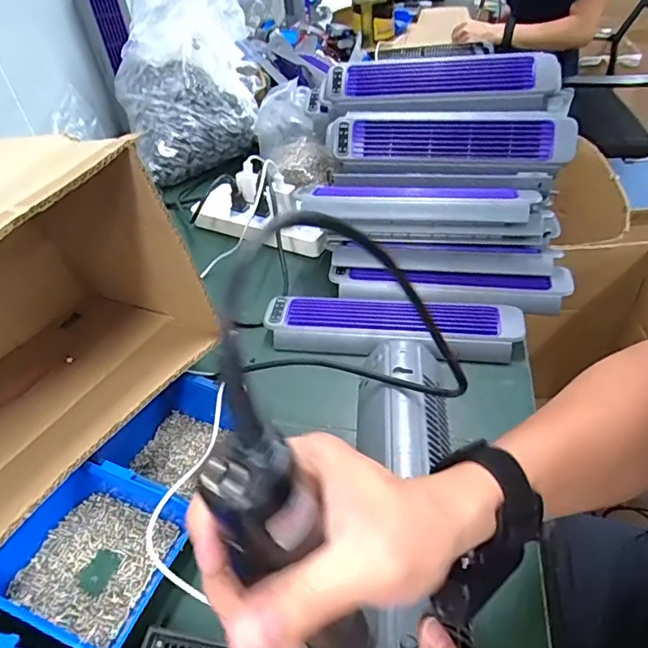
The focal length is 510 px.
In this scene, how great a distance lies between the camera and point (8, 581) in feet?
1.368

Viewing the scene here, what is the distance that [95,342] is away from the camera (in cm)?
61.7

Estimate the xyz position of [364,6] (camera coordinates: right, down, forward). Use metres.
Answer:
(0.117, -0.921, 1.454)

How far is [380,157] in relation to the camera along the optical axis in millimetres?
662

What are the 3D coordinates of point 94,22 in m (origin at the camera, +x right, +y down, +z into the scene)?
(-0.441, -0.582, 0.975)

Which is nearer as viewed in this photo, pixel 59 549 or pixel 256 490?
pixel 256 490

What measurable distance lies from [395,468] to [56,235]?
1.675 ft

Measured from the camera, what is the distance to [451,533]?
0.241 meters

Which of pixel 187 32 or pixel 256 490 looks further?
pixel 187 32

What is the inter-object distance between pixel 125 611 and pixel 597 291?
1.142 m

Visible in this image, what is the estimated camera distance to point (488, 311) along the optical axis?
59.9 centimetres

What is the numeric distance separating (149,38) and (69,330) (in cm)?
58.4

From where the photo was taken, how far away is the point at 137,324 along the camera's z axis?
62.1cm

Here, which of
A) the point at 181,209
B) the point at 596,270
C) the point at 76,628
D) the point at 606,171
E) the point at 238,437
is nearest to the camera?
the point at 238,437

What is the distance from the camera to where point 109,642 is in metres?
0.383

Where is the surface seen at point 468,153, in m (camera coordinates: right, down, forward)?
(0.189, -0.222, 0.654)

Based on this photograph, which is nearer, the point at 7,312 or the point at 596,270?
the point at 7,312

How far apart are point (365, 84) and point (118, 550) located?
63.9 centimetres

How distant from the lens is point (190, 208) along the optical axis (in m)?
0.847

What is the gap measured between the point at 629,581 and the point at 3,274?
0.768 m

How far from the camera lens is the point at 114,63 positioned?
1.032 metres

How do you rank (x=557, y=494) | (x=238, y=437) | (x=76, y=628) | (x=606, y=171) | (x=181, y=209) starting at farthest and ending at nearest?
1. (x=606, y=171)
2. (x=181, y=209)
3. (x=76, y=628)
4. (x=557, y=494)
5. (x=238, y=437)

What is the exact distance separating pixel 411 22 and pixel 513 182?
1.299 m
